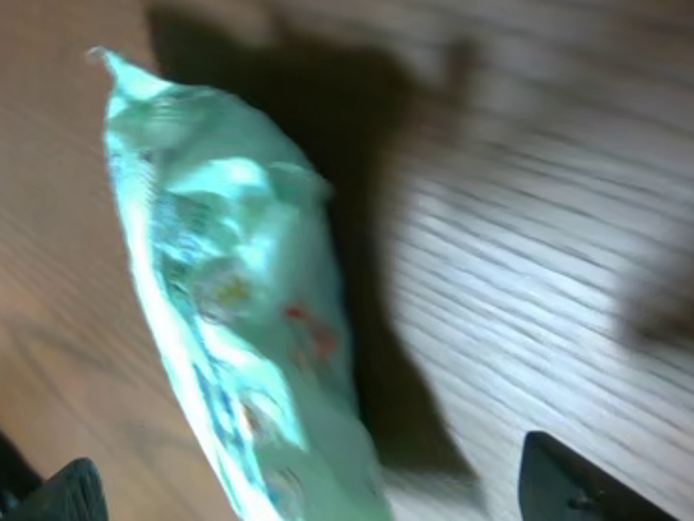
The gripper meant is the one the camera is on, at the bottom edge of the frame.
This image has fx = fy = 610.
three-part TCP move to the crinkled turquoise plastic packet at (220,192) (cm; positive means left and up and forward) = [1.3, 3.8, 3.6]
